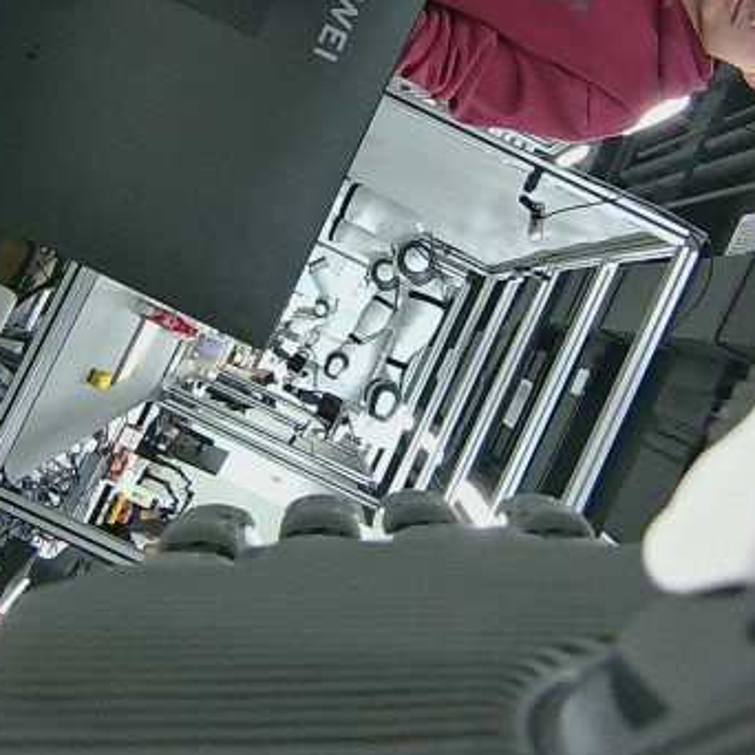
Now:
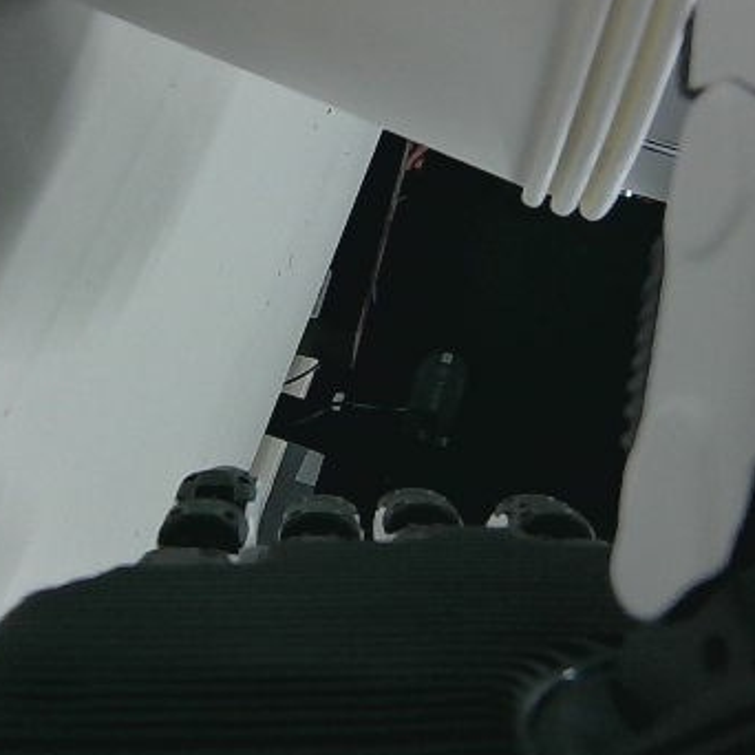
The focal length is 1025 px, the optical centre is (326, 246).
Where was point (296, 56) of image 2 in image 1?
out of view
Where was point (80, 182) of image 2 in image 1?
out of view
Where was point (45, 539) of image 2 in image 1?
out of view
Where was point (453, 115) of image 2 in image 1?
out of view
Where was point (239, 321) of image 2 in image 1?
out of view
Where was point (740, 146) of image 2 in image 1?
moved
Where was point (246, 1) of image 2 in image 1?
out of view
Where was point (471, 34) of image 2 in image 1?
out of view
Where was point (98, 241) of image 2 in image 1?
out of view
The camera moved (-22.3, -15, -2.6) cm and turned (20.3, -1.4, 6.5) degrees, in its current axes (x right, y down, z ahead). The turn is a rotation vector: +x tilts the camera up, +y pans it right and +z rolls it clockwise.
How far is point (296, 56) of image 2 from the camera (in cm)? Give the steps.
In image 1: out of view, so can't triangulate
Depth by eye ≈ 18.5 cm
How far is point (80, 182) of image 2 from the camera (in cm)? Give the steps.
In image 1: out of view, so can't triangulate
Depth by eye ≈ 25.4 cm
